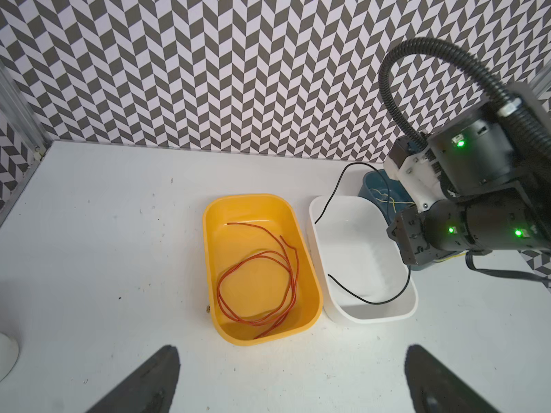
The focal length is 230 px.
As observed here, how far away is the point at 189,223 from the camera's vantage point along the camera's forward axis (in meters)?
0.478

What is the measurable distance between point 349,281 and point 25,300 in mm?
521

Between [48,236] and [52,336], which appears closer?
[52,336]

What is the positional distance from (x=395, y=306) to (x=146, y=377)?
1.502 ft

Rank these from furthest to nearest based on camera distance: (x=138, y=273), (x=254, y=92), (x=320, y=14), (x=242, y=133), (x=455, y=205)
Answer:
(x=242, y=133) → (x=254, y=92) → (x=320, y=14) → (x=138, y=273) → (x=455, y=205)

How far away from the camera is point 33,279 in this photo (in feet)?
1.162

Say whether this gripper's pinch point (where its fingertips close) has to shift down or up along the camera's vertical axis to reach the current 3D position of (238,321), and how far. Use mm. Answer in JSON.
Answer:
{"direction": "down", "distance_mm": 118}

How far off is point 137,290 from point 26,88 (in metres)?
0.467

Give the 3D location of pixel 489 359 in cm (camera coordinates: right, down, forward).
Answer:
(41.2, 27.4, 40.2)

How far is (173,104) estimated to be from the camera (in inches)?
22.31

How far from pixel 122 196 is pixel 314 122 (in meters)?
0.489

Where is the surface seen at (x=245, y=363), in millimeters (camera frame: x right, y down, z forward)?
(-45, 219, 329)

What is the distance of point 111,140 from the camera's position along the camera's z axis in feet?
1.978

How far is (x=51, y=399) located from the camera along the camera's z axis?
26.9 cm

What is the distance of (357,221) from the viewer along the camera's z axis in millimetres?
548

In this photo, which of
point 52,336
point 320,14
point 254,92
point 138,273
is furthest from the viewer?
point 254,92

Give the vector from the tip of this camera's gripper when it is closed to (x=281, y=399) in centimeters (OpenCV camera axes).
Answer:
(0.4, 19.8, 21.9)

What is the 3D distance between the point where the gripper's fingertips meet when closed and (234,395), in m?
0.287

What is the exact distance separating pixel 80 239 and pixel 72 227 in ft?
0.095

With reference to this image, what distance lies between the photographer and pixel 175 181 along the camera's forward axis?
54.2 centimetres

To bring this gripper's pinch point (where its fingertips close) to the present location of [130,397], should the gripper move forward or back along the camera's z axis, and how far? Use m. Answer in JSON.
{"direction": "back", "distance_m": 0.029}

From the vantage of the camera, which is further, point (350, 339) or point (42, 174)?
point (42, 174)

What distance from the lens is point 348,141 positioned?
2.269ft

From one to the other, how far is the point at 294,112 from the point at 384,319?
0.490 m

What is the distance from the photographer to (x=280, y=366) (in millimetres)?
336

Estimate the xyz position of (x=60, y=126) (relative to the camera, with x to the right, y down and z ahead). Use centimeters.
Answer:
(-48.8, -16.6, 56.4)

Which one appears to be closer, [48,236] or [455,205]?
[455,205]
